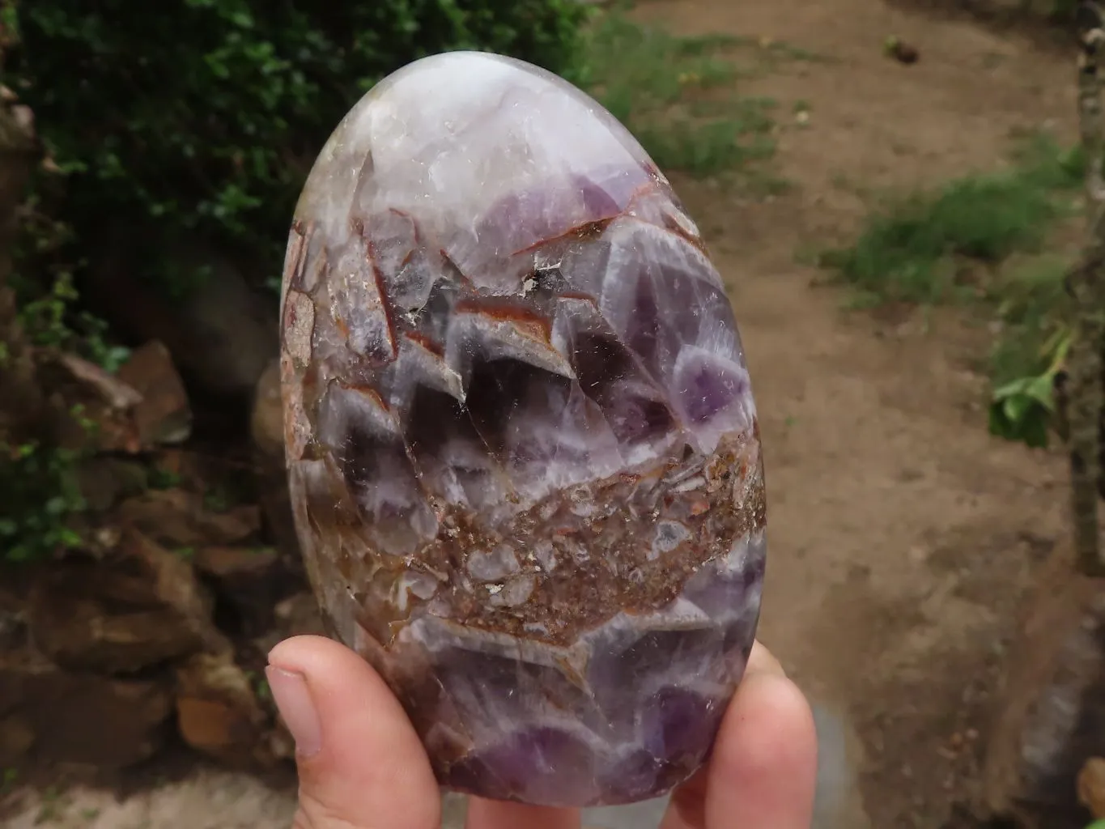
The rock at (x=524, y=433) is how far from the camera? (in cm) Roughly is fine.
around 23 centimeters

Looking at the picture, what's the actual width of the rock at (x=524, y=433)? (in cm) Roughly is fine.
around 7 centimeters

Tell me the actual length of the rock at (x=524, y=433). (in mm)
around 113 millimeters

